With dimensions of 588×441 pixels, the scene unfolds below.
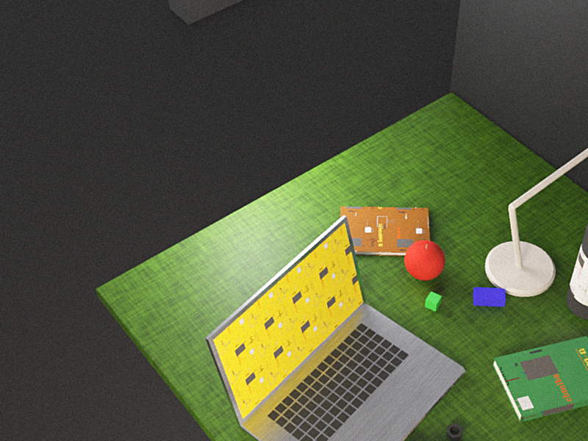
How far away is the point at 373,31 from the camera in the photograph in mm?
3907

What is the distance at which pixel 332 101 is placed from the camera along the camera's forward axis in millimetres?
3628

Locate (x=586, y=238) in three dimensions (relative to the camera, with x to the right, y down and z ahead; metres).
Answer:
(0.519, 0.032, 1.740)

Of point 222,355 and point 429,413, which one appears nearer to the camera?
point 222,355

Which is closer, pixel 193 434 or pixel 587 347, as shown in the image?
pixel 587 347

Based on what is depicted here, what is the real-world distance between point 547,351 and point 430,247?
0.962ft

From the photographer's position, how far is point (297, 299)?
5.638 feet

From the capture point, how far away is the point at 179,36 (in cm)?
391.7

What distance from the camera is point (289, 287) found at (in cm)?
169.3

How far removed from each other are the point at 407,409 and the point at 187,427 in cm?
113.9

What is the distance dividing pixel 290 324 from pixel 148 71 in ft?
7.379

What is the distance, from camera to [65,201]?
331.7 cm

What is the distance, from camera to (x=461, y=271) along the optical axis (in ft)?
6.376

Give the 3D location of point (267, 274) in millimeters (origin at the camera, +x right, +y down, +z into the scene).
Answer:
(-53, 107, 1951)

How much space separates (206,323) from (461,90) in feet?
2.799

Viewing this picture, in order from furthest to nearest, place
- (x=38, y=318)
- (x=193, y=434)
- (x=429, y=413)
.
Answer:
(x=38, y=318), (x=193, y=434), (x=429, y=413)

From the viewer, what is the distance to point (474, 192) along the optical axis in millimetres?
2087

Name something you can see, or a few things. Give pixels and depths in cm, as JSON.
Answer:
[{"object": "nut", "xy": [456, 428], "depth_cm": 169.9}, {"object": "cube", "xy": [433, 301], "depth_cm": 186.7}]
